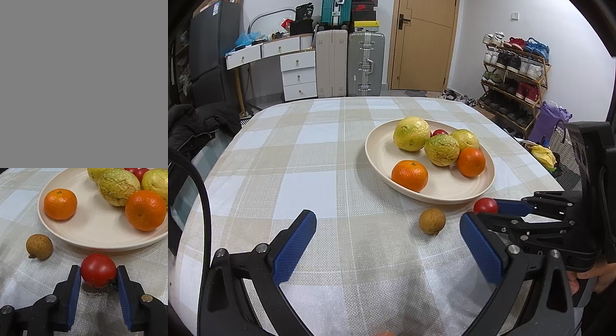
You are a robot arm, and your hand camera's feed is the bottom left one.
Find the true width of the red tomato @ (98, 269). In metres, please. 0.029 m.
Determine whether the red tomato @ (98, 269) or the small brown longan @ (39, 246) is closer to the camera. The red tomato.
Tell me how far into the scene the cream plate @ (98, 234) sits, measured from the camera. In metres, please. 0.176 m.
